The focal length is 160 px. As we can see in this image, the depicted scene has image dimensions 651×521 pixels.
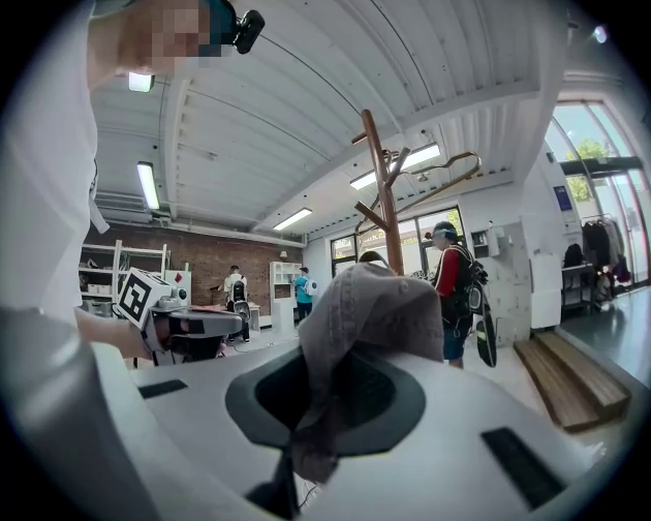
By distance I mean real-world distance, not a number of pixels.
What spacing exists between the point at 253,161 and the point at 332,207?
76.94 inches

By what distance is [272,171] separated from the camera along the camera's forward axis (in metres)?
2.118

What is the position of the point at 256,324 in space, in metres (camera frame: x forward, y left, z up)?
(3.533, 1.706, -1.571)

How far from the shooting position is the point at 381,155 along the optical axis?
358 mm

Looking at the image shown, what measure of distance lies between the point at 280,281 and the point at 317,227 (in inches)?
77.85

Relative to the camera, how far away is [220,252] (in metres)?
3.556

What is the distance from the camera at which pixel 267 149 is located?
1.700 meters

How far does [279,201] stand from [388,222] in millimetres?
2979

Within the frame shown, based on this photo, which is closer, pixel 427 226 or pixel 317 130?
pixel 317 130

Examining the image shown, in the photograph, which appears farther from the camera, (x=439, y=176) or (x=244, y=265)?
(x=244, y=265)

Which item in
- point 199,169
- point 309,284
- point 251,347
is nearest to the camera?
point 199,169

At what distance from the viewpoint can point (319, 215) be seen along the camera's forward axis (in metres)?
3.820

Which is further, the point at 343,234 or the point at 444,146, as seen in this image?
the point at 343,234

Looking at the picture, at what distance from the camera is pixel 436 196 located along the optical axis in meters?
2.596

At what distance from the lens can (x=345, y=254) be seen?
4566 millimetres

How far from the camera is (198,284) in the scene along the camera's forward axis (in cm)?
308.7

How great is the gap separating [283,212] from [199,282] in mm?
2615

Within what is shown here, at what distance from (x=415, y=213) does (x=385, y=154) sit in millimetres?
3344

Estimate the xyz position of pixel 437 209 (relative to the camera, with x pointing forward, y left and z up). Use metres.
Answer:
(2.790, -2.366, 1.092)

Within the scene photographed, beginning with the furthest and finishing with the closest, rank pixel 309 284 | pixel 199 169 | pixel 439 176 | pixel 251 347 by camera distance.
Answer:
pixel 309 284 > pixel 251 347 > pixel 439 176 > pixel 199 169

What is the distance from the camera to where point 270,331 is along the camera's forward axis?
3844mm

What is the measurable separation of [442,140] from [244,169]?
2.791 meters

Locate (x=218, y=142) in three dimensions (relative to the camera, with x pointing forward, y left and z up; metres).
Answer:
(1.426, 1.312, 1.448)
